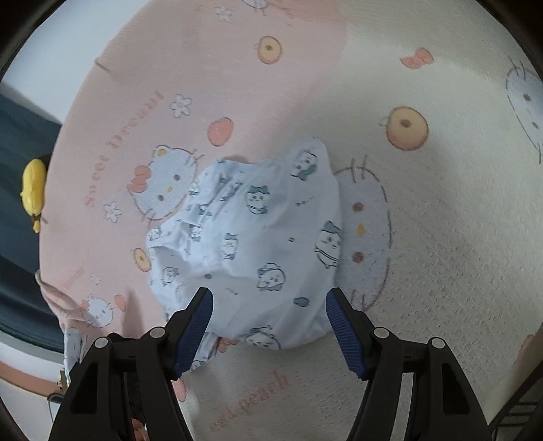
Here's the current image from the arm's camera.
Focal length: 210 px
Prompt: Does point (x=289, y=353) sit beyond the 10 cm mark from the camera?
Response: Yes

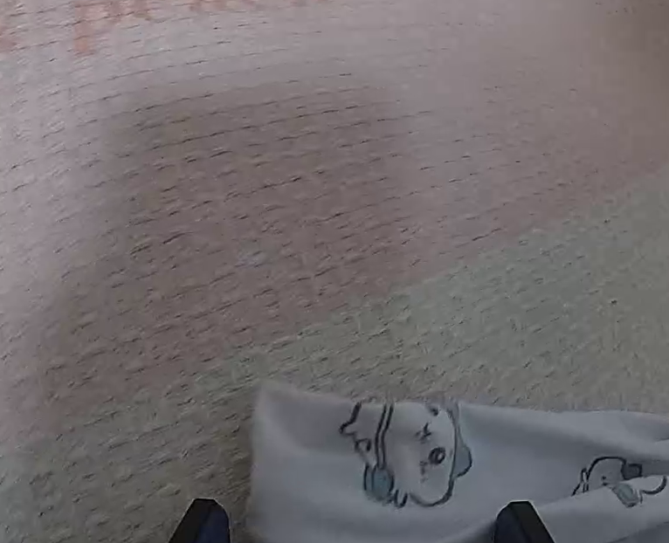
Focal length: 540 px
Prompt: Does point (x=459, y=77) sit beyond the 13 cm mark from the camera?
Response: Yes

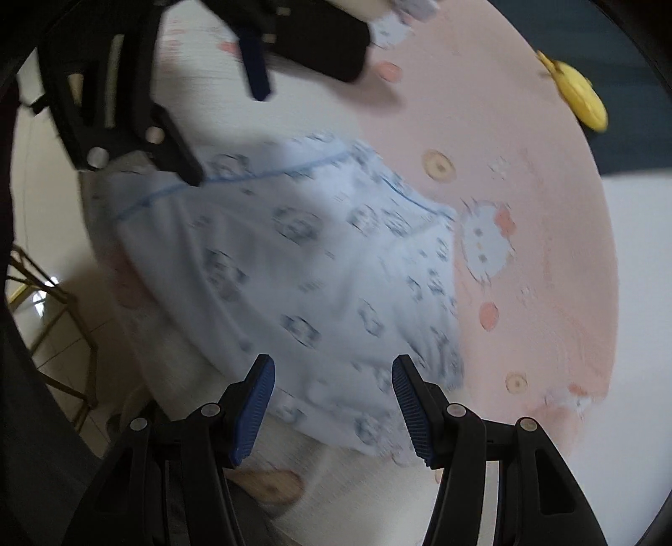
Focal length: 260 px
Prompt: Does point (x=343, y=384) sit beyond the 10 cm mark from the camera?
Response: Yes

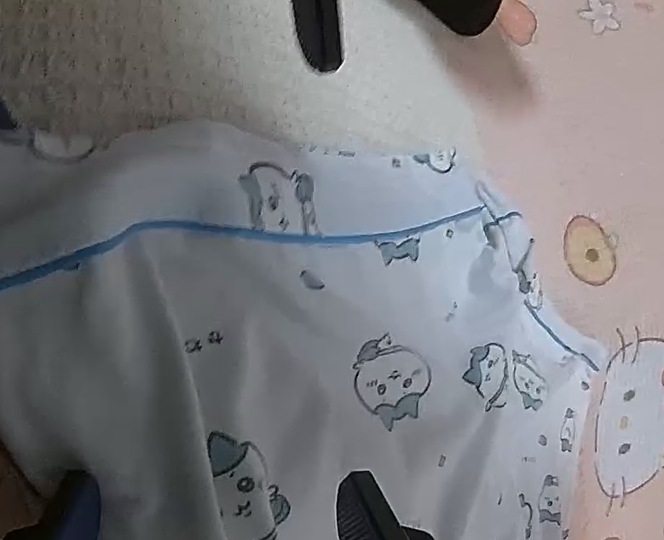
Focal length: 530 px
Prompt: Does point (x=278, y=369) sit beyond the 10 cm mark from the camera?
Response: Yes

